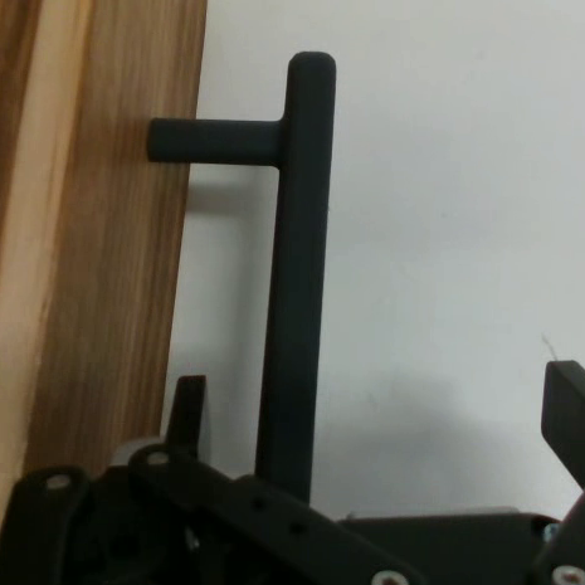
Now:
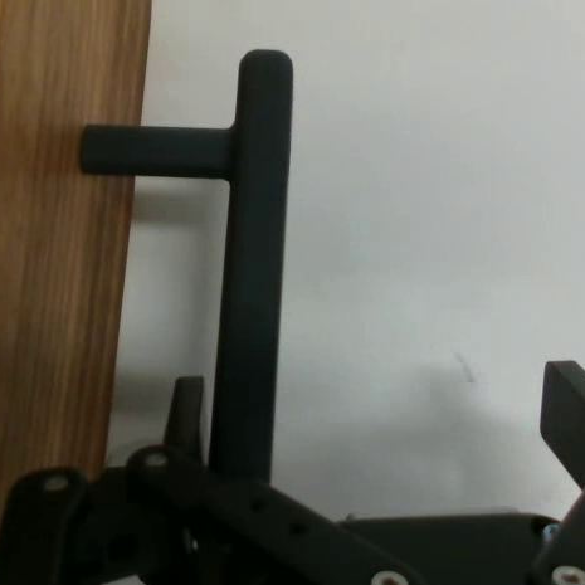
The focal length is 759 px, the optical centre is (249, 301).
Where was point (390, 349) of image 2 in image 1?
[482, 330]
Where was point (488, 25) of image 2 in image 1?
[570, 36]
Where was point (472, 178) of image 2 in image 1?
[557, 174]
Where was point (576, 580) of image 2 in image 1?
on the gripper
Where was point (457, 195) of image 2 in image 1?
[543, 190]
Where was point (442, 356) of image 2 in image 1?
[532, 337]
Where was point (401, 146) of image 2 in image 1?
[490, 145]
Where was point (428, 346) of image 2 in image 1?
[518, 328]
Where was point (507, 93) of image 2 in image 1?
out of view
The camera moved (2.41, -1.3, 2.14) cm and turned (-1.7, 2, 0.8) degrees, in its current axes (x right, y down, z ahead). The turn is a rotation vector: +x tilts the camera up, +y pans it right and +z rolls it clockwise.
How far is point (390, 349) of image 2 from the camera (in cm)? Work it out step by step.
Match in image 1: (482, 330)
Lens distortion: small
Corrected for the turn = (482, 330) rotated by (1.7, -2, -0.8) degrees = (453, 304)
Parallax in x = 453 − 390 = 63 px
Pixels from centre = 453 − 249 = 204 px
Depth = (focal length × move right − pixels from centre × move ahead) ÷ parallax = (759 × 2.41 − 204 × 2.14) ÷ 63 = (1829.19 − 436.56) ÷ 63 = 1392.63 ÷ 63 = 22.1 cm
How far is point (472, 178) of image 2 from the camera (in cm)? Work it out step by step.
Match in image 1: (557, 174)
Lens distortion: small
Corrected for the turn = (557, 174) rotated by (1.7, -2, -0.8) degrees = (526, 149)
Parallax in x = 526 − 472 = 54 px
Pixels from centre = 526 − 249 = 277 px
Depth = (focal length × move right − pixels from centre × move ahead) ÷ parallax = (759 × 2.41 − 277 × 2.14) ÷ 54 = (1829.19 − 592.78) ÷ 54 = 1236.41 ÷ 54 = 22.9 cm
